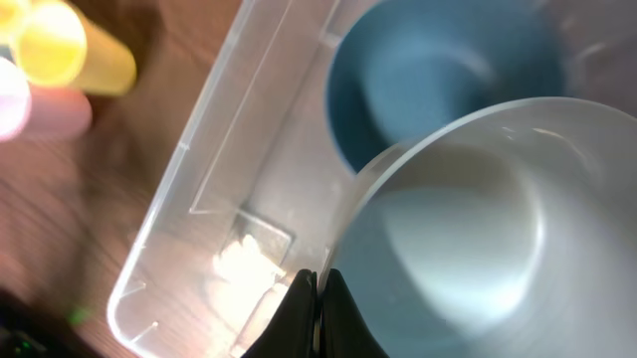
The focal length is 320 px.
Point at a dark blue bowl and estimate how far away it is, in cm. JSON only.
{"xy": [439, 59], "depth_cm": 28.0}
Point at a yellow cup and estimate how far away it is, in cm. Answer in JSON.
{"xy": [67, 54], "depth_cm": 32.0}
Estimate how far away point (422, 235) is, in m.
0.131
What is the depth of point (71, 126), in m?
0.360
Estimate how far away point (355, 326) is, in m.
0.061
